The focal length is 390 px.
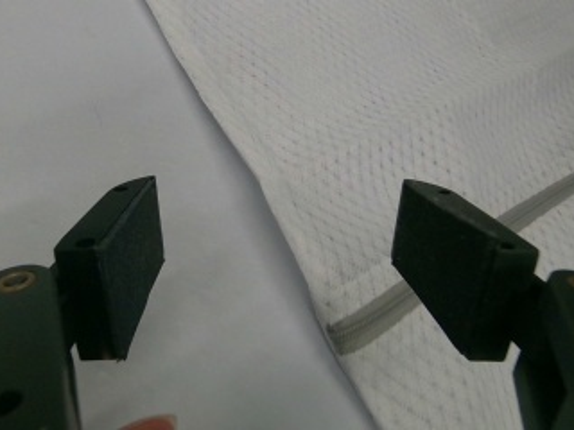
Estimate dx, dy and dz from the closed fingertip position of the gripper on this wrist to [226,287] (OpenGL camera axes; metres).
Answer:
(-0.018, -0.032, -0.037)

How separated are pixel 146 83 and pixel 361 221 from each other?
113 mm

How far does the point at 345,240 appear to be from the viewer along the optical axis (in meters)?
0.166

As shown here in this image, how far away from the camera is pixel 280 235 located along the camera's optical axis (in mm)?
161

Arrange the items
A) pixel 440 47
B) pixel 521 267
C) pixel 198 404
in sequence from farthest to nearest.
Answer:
pixel 440 47 → pixel 198 404 → pixel 521 267

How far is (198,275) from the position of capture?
14.3 cm

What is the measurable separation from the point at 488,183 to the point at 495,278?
14.5cm

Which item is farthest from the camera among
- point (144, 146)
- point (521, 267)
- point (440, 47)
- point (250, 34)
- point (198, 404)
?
point (440, 47)

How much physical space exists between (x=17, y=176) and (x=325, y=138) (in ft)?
0.424

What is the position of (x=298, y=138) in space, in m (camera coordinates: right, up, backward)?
(0.005, 0.035, -0.181)

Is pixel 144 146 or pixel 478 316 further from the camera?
pixel 144 146

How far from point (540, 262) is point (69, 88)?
232 mm

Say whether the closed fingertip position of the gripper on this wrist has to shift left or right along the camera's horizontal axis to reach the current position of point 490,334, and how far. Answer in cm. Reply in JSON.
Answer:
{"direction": "right", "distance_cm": 4.7}

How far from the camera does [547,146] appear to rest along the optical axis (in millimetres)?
237

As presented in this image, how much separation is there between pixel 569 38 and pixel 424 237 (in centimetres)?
28.2

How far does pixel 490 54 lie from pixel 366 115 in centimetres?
11.5

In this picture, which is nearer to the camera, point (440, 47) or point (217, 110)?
point (217, 110)

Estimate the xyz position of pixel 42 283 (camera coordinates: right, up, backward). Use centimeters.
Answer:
(-4.5, -1.3, -6.7)

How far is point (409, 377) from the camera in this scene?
0.498 feet

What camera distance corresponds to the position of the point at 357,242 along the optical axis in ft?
0.549

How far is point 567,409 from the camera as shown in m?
0.057

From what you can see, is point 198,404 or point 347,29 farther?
point 347,29

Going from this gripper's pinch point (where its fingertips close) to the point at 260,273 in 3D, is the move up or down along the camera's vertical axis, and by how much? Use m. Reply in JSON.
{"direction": "down", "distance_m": 0.027}

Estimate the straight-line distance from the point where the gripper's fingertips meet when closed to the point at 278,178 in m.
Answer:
0.062

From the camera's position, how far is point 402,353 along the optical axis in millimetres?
154

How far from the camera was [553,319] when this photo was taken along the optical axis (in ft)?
0.227

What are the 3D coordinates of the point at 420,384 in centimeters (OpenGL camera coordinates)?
(5.0, -6.5, -15.2)
